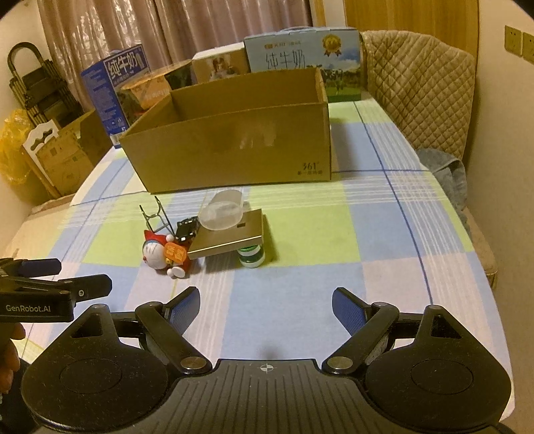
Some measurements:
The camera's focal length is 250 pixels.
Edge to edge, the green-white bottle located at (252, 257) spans 3 cm.
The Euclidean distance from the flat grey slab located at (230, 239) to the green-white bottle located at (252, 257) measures 3 cm.
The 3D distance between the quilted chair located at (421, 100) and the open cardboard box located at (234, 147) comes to 64 cm.
